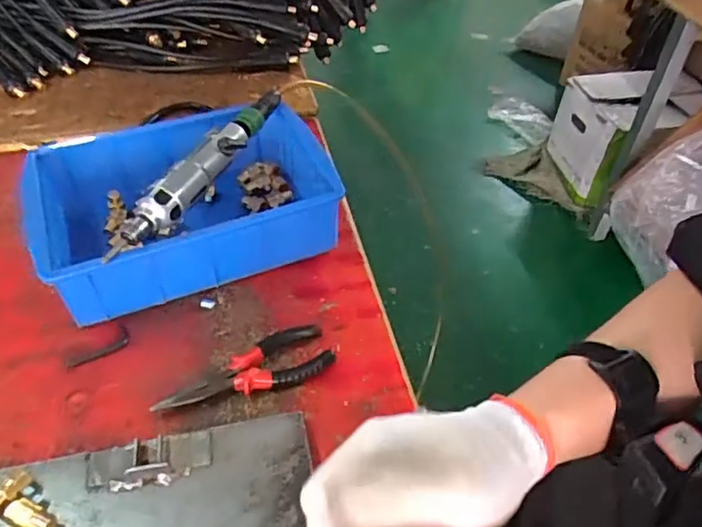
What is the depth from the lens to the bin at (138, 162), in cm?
62.1
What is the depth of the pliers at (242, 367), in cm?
51.5
